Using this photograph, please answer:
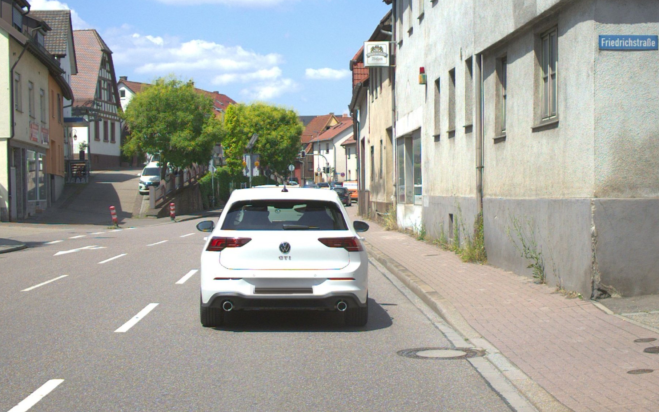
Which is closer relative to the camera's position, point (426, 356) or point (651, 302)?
point (426, 356)

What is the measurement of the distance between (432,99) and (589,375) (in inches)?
777

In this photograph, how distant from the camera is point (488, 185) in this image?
20028 millimetres

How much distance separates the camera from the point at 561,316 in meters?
13.0

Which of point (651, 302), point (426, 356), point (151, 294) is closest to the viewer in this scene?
point (426, 356)

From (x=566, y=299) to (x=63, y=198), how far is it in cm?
5177

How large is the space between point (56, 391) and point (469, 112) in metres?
15.4

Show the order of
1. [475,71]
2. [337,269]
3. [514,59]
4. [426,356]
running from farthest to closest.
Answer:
[475,71] → [514,59] → [337,269] → [426,356]

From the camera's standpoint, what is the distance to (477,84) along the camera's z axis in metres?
22.5

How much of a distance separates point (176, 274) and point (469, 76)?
6884 mm

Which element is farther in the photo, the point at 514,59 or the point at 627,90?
the point at 514,59

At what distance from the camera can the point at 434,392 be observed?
9.21 meters

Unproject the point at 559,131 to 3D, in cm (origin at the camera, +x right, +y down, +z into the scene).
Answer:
(281, -91, 1521)

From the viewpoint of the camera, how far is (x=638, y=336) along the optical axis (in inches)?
442

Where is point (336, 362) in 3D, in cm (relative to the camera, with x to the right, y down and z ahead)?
(6, 132, 1057)

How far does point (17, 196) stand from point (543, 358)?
128 feet

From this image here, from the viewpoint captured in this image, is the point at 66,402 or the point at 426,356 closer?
the point at 66,402

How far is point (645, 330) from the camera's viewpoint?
11.5 meters

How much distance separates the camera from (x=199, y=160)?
221ft

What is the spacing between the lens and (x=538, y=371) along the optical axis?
32.7ft

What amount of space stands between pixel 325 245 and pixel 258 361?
75.6 inches

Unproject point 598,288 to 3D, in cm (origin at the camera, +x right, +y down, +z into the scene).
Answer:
(287, 87, 1329)

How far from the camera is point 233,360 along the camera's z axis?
10563 mm
